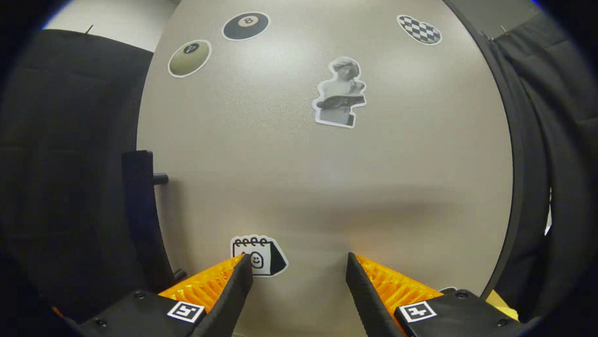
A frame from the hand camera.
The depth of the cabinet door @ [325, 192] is 14 cm.
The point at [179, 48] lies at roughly 15 cm from the camera.
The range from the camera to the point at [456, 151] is 13 cm.
